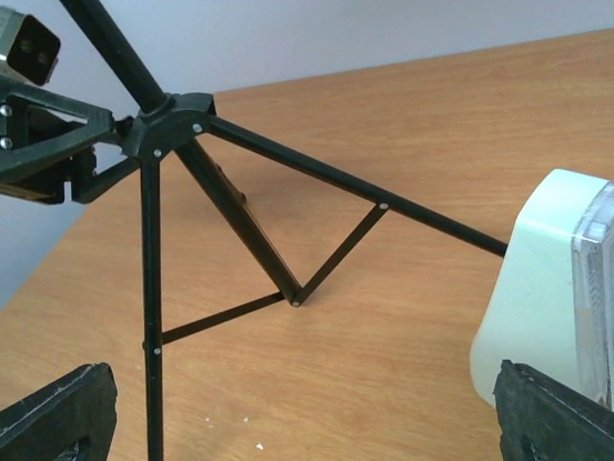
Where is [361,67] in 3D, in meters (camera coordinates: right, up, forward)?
(0.092, 0.277, 0.743)

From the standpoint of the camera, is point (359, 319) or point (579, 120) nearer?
point (359, 319)

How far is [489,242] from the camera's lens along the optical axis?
33.4 centimetres

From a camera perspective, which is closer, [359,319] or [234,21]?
[359,319]

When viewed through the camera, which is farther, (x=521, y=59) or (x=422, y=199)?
(x=521, y=59)

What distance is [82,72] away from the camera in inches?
33.99

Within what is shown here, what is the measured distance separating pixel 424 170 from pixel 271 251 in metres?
0.23

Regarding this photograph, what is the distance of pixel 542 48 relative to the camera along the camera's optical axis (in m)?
0.59

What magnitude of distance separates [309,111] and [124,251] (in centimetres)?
36.7

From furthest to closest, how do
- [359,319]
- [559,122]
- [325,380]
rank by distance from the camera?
[559,122], [359,319], [325,380]

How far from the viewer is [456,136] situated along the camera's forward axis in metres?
0.54

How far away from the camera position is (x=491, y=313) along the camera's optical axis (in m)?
0.25

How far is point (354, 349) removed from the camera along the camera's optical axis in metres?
0.41

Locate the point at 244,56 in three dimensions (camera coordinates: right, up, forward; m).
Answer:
(-0.117, 0.328, 0.818)

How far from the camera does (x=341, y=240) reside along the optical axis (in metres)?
0.50

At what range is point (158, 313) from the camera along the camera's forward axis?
12.57 inches

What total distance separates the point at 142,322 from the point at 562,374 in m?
0.46

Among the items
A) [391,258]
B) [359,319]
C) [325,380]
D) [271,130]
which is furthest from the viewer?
[271,130]

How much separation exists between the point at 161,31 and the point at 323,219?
0.57 meters

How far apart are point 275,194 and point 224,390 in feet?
0.90

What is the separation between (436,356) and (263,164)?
1.321ft

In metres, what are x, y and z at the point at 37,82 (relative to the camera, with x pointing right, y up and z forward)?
(-0.189, 0.104, 0.301)

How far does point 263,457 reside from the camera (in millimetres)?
371
